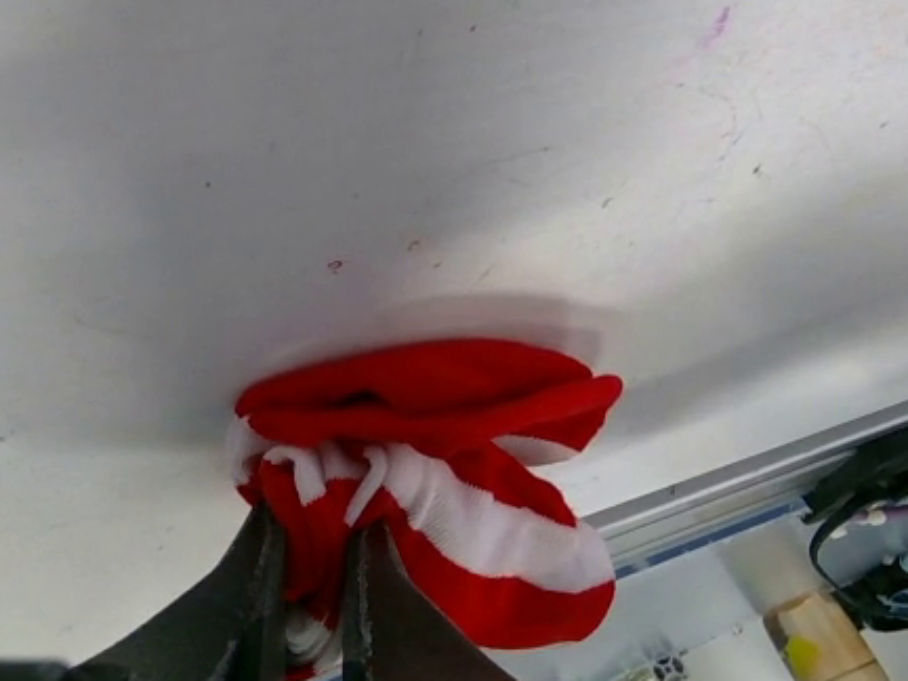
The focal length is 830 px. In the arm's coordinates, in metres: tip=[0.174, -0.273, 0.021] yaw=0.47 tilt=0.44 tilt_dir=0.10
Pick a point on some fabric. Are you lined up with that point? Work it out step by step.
Fabric: pixel (413, 438)
Going straight down, the gripper lands at: (293, 446)
Offset right in the image ≈ 0.018 m
Offset up in the image ≈ 0.012 m
Image right, in the arm's axes = (cos(yaw), sin(yaw)) = (cos(0.47), sin(0.47)) = (0.892, 0.453)
Image up, in the arm's axes = (-sin(yaw), cos(yaw)) = (-0.453, 0.892)
Move = offset right · image right + offset up · image up = 0.018 · (0.892, 0.453) + 0.012 · (-0.453, 0.892) = (0.011, 0.019) m
New position = tip + move = (0.174, -0.273) + (0.011, 0.019) = (0.185, -0.254) m
Length of the move = √(0.011² + 0.019²) = 0.022 m
Lined up (within 0.02 m)? 0.022 ≥ 0.02, so no
